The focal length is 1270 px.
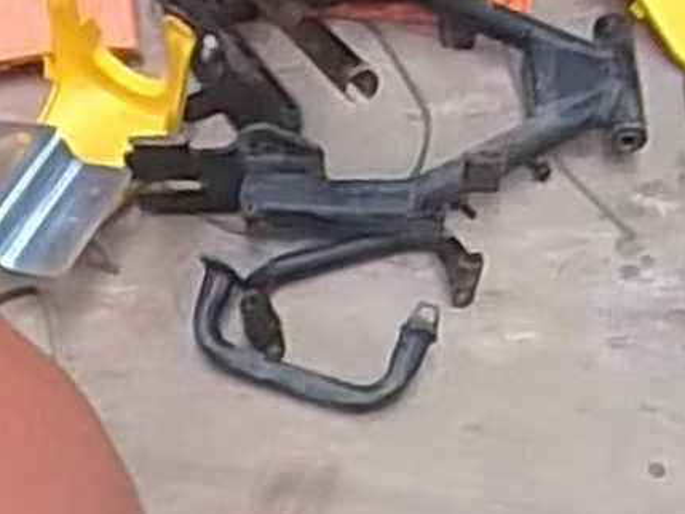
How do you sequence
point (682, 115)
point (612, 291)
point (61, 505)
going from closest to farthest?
point (61, 505), point (612, 291), point (682, 115)

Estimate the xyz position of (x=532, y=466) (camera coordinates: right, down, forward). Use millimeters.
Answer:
(111, 123, 737)

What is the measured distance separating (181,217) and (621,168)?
300mm

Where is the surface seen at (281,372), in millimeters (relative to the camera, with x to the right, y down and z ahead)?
(-36, 69, 757)

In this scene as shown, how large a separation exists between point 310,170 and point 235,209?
5.9cm

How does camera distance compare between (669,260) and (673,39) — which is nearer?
(669,260)

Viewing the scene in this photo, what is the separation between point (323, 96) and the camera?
943 mm

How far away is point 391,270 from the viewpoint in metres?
0.821

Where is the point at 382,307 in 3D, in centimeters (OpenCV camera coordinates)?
(2.6, 3.2, 81.0)

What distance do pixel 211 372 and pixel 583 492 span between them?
23.7cm

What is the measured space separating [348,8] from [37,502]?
2.600ft

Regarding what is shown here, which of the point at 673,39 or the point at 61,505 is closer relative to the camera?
the point at 61,505

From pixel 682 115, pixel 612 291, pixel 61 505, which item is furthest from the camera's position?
pixel 682 115

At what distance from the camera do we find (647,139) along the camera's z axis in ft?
2.800

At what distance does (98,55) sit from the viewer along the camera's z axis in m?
0.875

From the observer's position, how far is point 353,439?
2.461 ft

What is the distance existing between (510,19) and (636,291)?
0.774 ft

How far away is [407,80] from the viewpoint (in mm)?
927

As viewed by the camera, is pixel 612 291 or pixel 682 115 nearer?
pixel 612 291

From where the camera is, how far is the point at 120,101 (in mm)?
892

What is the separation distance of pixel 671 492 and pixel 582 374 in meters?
0.089

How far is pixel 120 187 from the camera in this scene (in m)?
0.829

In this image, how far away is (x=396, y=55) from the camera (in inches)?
36.91
